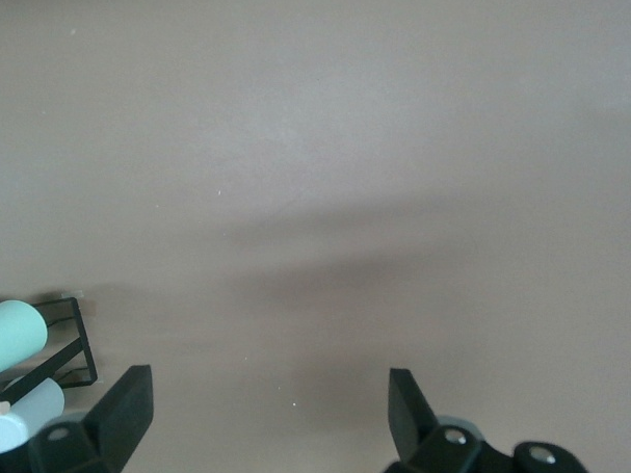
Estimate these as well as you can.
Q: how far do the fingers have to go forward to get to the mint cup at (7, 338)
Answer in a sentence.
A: Moving straight along its axis, the tool tip reaches the level of the mint cup at (7, 338) after 10.9in.
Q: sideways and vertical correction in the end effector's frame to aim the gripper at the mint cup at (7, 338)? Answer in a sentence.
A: To line the gripper up with the mint cup at (7, 338) in its own frame, it should move 12.4in to the left and 3.7in down.
